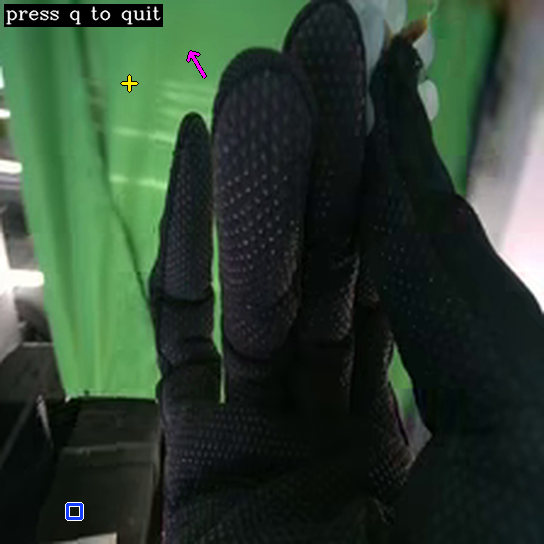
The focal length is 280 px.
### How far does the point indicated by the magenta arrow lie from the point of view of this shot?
approximately 0.986 meters

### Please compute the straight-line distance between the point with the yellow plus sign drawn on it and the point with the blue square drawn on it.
approximately 1.776 meters

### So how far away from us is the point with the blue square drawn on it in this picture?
approximately 1.850 meters

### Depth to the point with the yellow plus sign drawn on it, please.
approximately 0.986 meters

